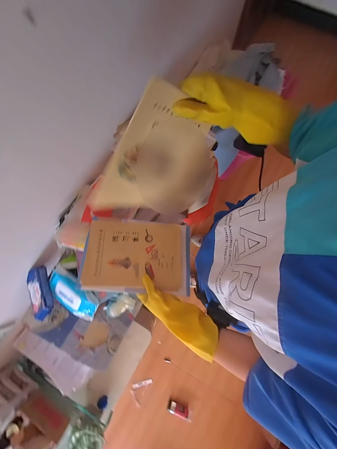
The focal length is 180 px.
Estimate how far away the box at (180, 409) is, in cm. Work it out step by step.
Edge pixels: (167, 404), (189, 414)
True size ≈ 15.0 cm
Size in pixels = √((189 - 167)² + (414 - 404)²) = 24 px
Distance = focal length × true size / size in pixels = 180 × 15.0 / 24 = 112.5 cm
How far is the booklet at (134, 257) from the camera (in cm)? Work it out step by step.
Edge pixels: (82, 257), (190, 263)
True size ≈ 30.3 cm
Size in pixels = √((190 - 82)² + (263 - 257)²) = 108 px
Distance = focal length × true size / size in pixels = 180 × 30.3 / 108 = 50.5 cm
